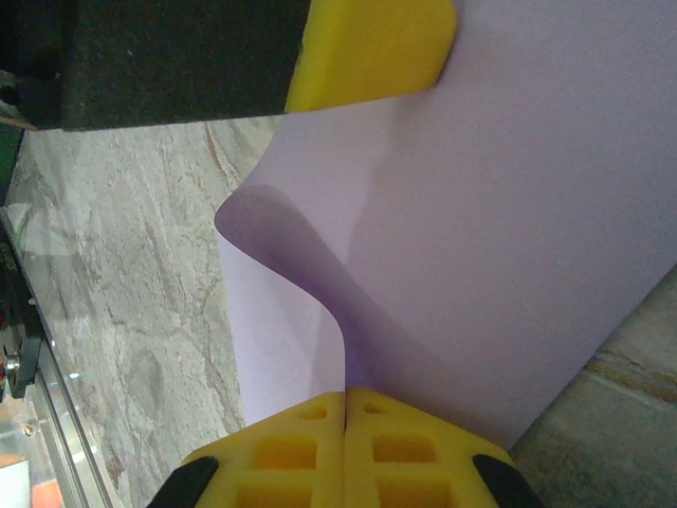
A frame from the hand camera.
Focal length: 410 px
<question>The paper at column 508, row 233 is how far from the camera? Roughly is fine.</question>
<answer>Approximately 0.08 meters.</answer>
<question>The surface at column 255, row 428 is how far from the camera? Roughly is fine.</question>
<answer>Approximately 0.07 meters.</answer>
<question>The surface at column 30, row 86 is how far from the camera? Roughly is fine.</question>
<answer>Approximately 0.06 meters.</answer>
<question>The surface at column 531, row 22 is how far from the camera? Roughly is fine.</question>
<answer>Approximately 0.08 meters.</answer>
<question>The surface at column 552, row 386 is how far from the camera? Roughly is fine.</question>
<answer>Approximately 0.07 meters.</answer>
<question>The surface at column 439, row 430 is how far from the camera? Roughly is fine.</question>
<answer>Approximately 0.07 meters.</answer>
